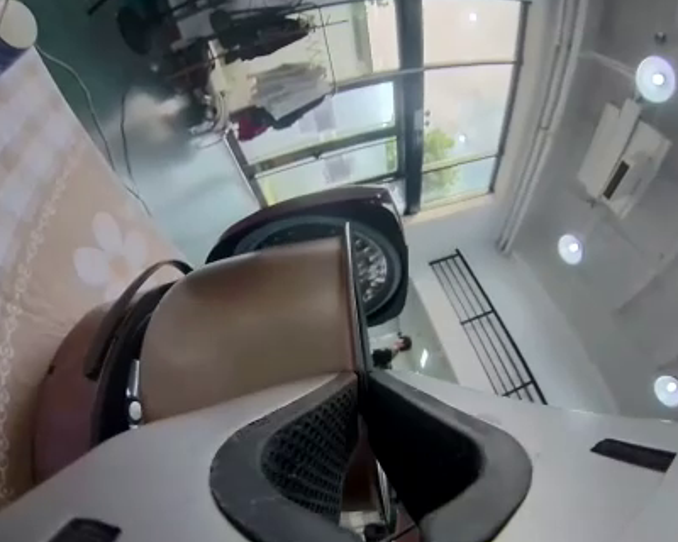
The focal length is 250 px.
The z-distance from the camera to point (460, 65) is 8.4 ft.
Of point (556, 336) and point (589, 153), the camera is farther from point (556, 336).
Point (475, 363) lies at roughly 13.3 ft from the camera.
In the depth comparison of point (487, 265) and point (546, 339), the closer one is point (546, 339).
Measured from the camera, point (558, 307) is 13.8 ft away.
